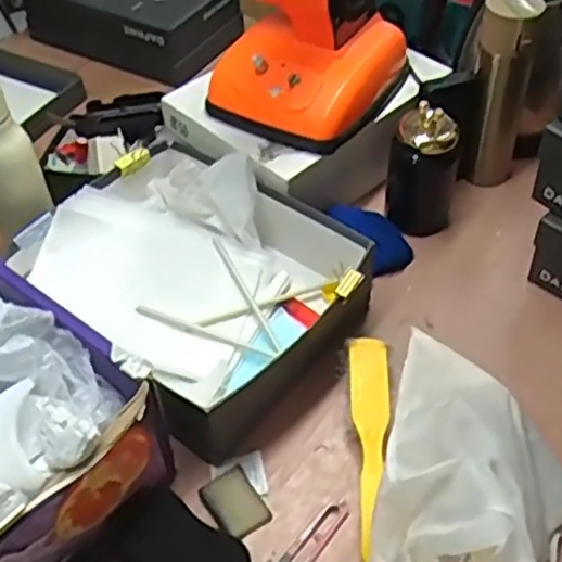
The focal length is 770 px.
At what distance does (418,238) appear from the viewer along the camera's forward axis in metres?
0.898

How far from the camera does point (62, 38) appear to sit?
1.173 meters

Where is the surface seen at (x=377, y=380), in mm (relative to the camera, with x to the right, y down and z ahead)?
(92, 95, 740)

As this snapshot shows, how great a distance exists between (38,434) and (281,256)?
356 mm

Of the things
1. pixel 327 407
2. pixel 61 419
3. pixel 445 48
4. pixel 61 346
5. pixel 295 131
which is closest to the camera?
pixel 61 419

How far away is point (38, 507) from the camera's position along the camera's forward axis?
1.869ft

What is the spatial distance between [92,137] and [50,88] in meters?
0.260

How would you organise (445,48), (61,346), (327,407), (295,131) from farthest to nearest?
(445,48), (295,131), (327,407), (61,346)

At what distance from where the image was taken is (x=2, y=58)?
118.5 centimetres

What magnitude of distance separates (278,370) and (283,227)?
0.160 metres

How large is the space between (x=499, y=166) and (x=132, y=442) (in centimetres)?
56.9

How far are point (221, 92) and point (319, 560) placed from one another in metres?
0.510

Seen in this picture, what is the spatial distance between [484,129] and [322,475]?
0.464m

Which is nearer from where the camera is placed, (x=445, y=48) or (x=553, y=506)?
(x=553, y=506)

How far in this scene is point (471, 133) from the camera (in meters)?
0.927

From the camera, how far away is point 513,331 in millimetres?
821

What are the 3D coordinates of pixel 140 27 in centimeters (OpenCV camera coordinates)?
(-19.8, -35.7, 108.3)

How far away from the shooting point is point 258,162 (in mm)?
850

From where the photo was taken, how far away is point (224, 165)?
0.815m

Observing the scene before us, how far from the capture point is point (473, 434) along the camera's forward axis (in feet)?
2.050

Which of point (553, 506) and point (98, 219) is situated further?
point (98, 219)

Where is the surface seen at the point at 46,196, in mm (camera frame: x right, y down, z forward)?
(-257, -92, 849)

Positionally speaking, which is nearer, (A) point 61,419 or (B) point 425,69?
(A) point 61,419
